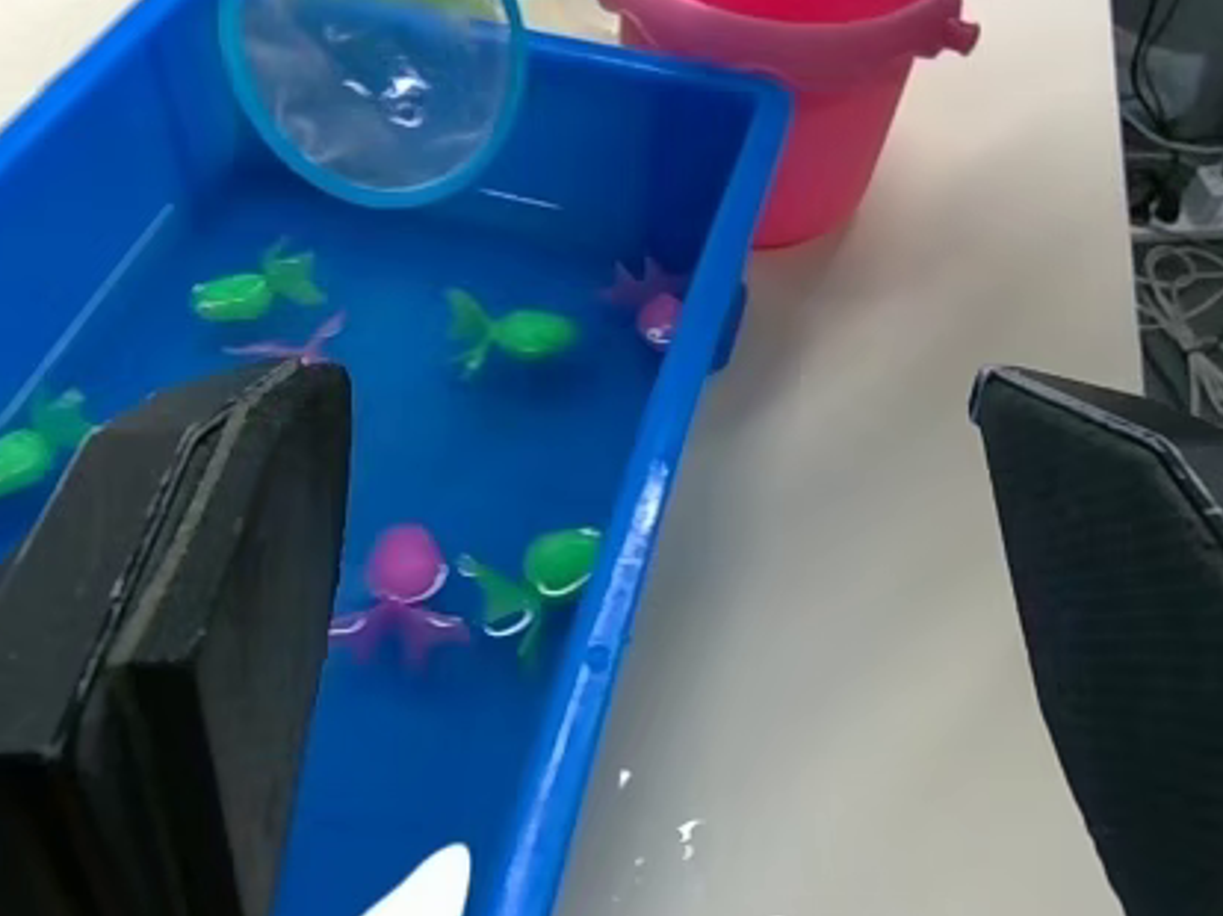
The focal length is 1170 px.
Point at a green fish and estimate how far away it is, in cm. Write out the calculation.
Location: (530, 335)
Edges: (450, 334), (574, 325)
Apparent size = √((574 - 450)² + (334 - 325)²) = 124 px
True size ≈ 3.5 cm
Depth = focal length × true size / apparent size = 1170 × 3.5 / 124 = 33.0 cm
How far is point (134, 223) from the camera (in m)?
0.335
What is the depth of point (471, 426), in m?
0.304
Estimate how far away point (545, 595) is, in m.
0.275
